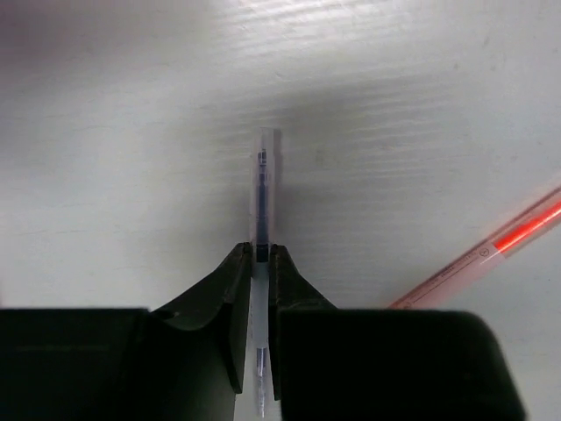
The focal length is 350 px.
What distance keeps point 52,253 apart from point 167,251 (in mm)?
60

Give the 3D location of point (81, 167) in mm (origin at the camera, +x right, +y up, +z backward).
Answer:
(-83, 20, -148)

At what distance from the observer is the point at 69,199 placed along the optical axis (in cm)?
15.5

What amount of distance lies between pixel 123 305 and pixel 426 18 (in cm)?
18.4

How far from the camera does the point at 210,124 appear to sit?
0.136 m

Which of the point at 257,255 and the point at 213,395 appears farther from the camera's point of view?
the point at 257,255

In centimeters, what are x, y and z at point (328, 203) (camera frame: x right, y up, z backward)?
(2.3, 0.5, -14.5)

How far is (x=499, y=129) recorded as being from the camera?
0.127 m

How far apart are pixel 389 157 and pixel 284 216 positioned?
0.049 m

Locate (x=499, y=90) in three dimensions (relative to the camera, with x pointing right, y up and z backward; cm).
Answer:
(8.1, 4.4, -12.2)

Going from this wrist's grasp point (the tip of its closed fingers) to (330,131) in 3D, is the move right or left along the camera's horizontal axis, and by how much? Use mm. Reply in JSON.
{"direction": "right", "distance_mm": 27}

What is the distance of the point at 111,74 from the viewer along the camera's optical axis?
0.131 meters

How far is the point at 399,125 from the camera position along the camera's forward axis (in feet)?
0.425

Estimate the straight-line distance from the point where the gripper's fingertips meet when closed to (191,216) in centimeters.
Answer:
3.5

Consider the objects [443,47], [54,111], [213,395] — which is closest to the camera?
[213,395]

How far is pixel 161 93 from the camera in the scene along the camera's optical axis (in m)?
0.132

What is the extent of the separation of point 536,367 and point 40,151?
25.6 centimetres

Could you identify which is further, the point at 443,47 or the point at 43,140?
the point at 43,140

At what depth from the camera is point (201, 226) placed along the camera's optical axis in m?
0.155

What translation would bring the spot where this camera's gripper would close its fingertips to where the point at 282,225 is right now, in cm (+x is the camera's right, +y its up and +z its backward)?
(0.9, 1.2, -0.1)

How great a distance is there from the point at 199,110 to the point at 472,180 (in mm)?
111

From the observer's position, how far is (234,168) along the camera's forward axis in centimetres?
14.2

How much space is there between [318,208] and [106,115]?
94 millimetres

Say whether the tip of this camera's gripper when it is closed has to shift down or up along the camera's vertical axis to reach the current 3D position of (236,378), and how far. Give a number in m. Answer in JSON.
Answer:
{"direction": "down", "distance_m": 0.031}

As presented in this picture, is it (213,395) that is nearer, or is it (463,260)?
(213,395)

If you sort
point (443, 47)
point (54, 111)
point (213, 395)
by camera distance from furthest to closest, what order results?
point (54, 111) → point (443, 47) → point (213, 395)

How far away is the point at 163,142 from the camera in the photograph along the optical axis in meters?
0.140
